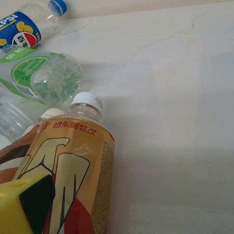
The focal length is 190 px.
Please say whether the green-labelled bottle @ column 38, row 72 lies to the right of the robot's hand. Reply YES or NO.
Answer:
NO
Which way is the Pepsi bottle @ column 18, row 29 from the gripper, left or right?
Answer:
Left
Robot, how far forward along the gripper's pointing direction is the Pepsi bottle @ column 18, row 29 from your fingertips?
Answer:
About 28.1 centimetres
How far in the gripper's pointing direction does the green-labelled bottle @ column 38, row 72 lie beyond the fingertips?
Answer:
About 13.7 centimetres
